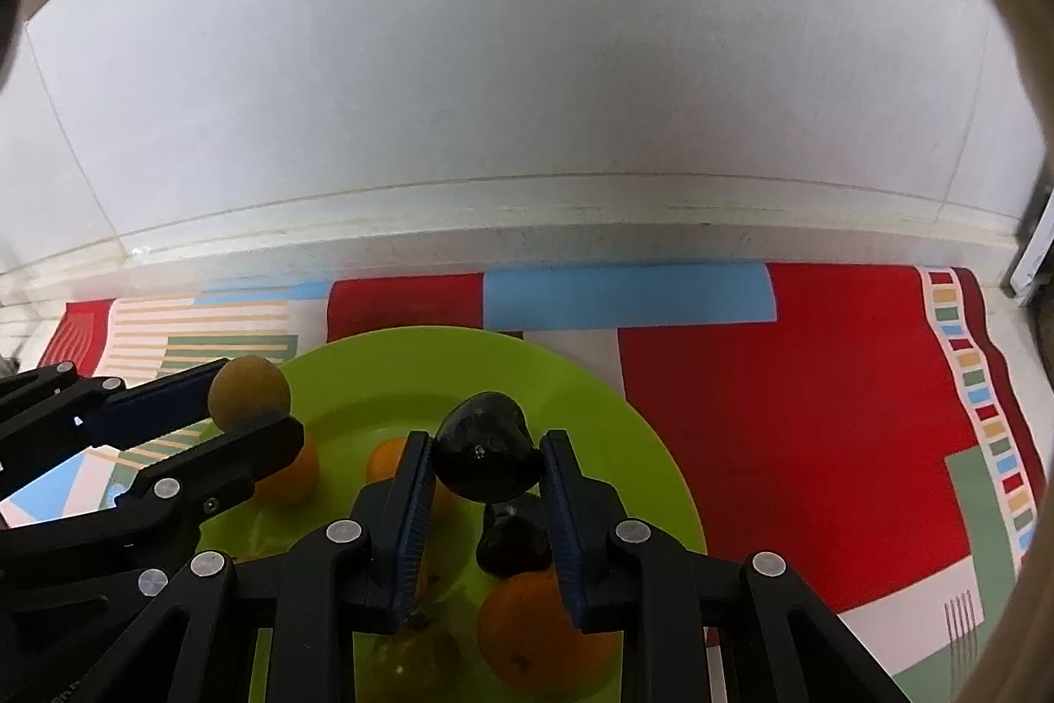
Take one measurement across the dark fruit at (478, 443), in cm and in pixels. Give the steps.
Physical span ≈ 2.6 cm
Opposite edges: (462, 403), (502, 501)
Apparent span = √((502 - 462)² + (501 - 403)²) = 106 px
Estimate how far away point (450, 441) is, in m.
0.106
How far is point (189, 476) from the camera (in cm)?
9.5
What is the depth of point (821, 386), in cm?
17.8
